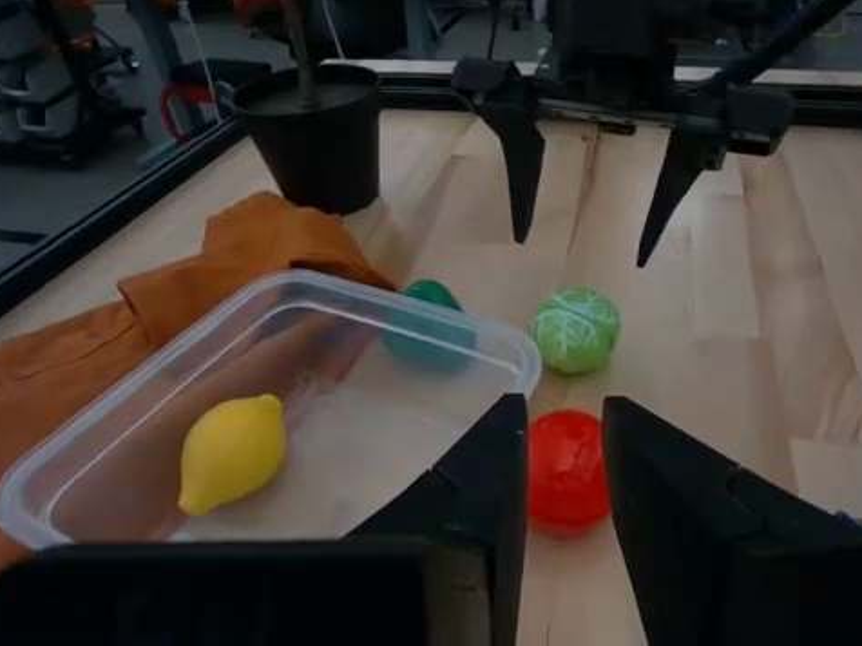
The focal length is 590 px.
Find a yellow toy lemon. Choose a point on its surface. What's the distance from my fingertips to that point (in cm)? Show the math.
Where the fingertips would meet: pixel (567, 428), depth ~ 11.0 cm
Yellow toy lemon: pixel (238, 438), depth ~ 27.1 cm
Ahead = object depth - fingertip depth = 27.1 - 11.0 = 16.1 cm
Right of the fingertips ~ -13.8 cm
Down from the fingertips ~ 3.3 cm
Straight-line distance = sqrt(ahead**2 + right**2 + down**2) = sqrt(16.1**2 + (-13.8)**2 + 3.3**2) = 21.5 cm
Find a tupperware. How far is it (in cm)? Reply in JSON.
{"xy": [288, 341], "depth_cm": 32.8}
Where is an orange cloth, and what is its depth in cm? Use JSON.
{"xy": [8, 395], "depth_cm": 31.3}
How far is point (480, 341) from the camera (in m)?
0.281
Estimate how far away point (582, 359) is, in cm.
32.8
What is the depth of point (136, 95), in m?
3.027
